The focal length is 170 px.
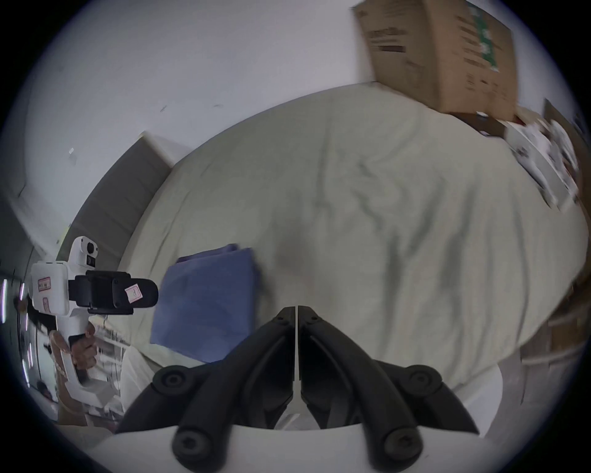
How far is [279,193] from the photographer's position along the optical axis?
1.121ft

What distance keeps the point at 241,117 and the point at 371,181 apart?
99.2cm

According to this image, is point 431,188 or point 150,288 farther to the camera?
point 431,188

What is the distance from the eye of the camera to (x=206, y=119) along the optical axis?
0.850 m

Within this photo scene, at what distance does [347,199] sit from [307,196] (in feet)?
0.238

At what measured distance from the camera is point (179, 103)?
71.5 cm

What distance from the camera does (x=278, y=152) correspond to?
1.451 feet

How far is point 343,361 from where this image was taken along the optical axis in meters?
0.053

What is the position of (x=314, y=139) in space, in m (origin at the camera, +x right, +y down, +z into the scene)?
(0.051, -0.256, 0.416)

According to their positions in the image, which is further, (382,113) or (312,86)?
(312,86)

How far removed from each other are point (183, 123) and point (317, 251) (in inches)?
48.76

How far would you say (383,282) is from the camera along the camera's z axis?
0.618 ft

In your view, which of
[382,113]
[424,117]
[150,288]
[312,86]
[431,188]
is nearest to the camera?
[150,288]

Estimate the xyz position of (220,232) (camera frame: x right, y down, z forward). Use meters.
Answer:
(-0.157, -0.009, 0.347)

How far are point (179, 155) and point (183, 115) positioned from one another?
0.332 meters

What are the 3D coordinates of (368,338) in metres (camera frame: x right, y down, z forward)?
(0.081, 0.112, 0.162)

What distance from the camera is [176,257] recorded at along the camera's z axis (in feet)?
1.205

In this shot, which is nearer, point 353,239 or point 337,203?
point 353,239

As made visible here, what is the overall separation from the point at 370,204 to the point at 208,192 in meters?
0.446

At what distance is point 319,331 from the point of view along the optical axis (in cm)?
7.6

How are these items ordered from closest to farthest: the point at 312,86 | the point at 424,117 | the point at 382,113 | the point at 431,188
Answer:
the point at 431,188 → the point at 424,117 → the point at 382,113 → the point at 312,86

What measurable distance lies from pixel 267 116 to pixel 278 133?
32.7 cm

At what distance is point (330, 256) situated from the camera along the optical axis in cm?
23.3
